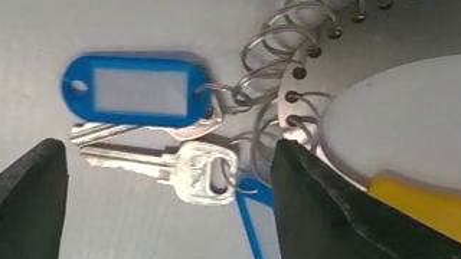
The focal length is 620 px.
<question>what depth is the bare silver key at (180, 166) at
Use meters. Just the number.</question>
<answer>0.207</answer>
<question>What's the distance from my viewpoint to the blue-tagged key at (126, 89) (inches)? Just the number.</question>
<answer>7.9</answer>
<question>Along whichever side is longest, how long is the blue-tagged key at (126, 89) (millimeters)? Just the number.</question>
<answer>48</answer>
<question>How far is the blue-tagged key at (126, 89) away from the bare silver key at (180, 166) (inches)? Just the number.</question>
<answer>1.3</answer>
